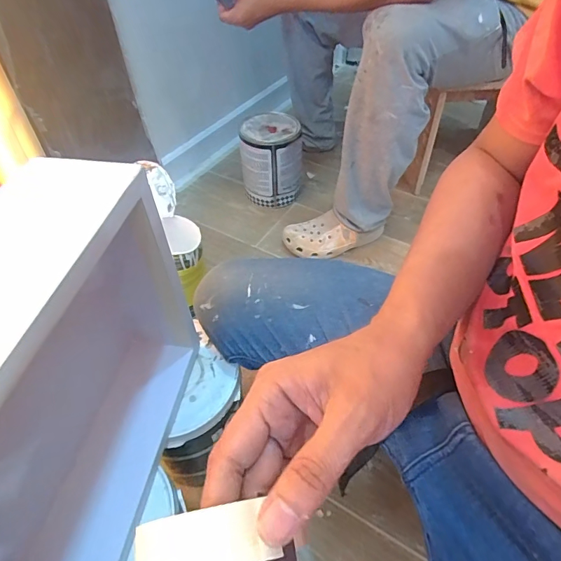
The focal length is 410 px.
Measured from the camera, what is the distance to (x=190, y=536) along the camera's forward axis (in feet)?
0.644

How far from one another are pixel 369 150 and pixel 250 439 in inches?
27.83

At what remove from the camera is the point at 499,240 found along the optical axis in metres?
0.326

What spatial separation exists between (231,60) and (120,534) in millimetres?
1185

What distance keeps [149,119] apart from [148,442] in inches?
41.07

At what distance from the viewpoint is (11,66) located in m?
0.709

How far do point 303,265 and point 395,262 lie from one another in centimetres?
51.7

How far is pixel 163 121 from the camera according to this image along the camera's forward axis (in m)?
1.288

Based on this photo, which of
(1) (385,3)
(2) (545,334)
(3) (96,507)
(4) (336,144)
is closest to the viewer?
(2) (545,334)

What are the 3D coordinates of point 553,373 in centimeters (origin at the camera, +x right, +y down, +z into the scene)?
(17.7, 6.0, 26.0)

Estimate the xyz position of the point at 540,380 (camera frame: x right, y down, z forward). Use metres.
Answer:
(0.175, 0.067, 0.271)

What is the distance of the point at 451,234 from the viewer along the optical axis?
0.307m

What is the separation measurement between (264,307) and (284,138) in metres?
0.610

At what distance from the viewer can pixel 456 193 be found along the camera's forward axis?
13.17 inches

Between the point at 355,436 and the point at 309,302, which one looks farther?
the point at 309,302

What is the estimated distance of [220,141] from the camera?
4.298 ft

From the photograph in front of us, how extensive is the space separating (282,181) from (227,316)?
2.016 ft

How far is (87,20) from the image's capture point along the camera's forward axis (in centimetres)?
91.5

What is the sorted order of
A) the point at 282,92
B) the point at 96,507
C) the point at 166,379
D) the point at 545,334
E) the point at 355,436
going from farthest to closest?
the point at 282,92 > the point at 166,379 > the point at 96,507 > the point at 545,334 > the point at 355,436

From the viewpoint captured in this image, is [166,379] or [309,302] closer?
[309,302]

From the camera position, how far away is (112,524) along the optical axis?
46.3 cm

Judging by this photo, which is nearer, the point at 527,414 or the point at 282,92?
the point at 527,414

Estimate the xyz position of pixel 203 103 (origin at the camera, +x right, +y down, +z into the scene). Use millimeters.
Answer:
(-251, -583, 1303)
